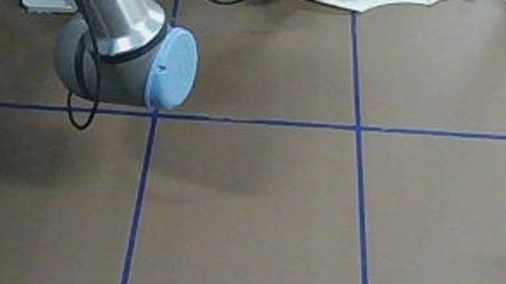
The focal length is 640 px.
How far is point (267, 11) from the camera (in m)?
1.42
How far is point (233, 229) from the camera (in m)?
1.11
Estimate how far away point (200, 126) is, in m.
1.23
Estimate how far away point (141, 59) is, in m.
0.84
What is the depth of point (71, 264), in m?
1.07
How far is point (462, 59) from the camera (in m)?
1.34
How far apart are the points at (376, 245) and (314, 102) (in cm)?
32.3
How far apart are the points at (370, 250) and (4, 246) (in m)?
0.63
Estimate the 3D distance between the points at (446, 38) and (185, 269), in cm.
75.8
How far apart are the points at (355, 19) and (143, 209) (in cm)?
63.9
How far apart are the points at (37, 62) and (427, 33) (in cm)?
83.6
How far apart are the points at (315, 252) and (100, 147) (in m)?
0.45
